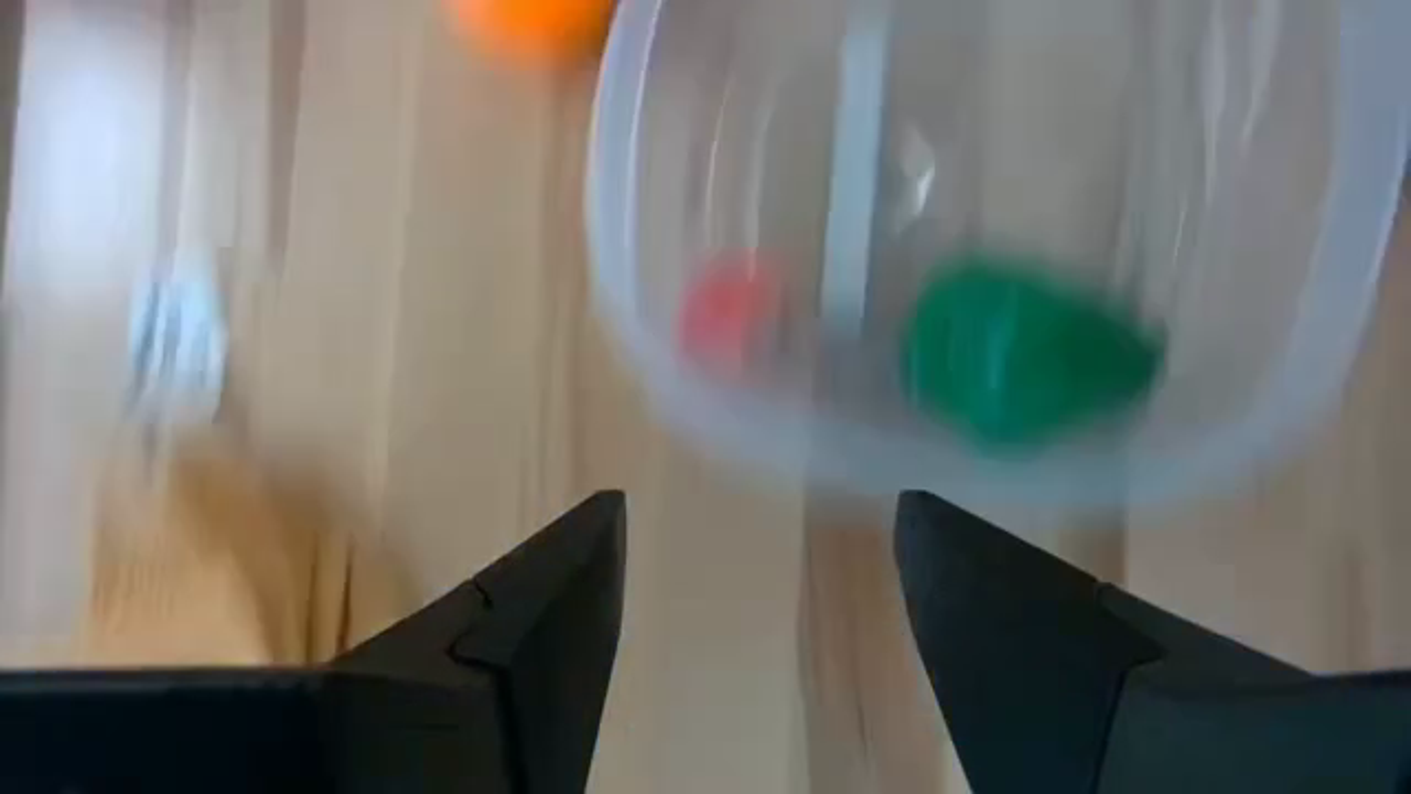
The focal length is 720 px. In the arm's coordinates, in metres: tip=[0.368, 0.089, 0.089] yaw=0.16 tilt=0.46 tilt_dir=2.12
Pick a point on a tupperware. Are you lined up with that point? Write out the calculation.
Tupperware: pixel (968, 243)
Where the gripper would land: (811, 496)
Error right in the image ~ 0.046 m
Error up in the image ~ 0.070 m
Image right, in the arm's axes = (cos(yaw), sin(yaw)) = (cos(0.16), sin(0.16)) = (0.987, 0.159)
Image up, in the arm's axes = (-sin(yaw), cos(yaw)) = (-0.159, 0.987)
Move = error right * image right + error up * image up = 0.046 * (0.987, 0.159) + 0.070 * (-0.159, 0.987) = (0.034, 0.076) m
Goal = tip + move = (0.368, 0.089) + (0.034, 0.076) = (0.402, 0.165) m
Distance to move = sqrt(0.034**2 + 0.076**2) = 0.083 m
Lined up (within 0.02 m)? 0.083 >= 0.02, so no
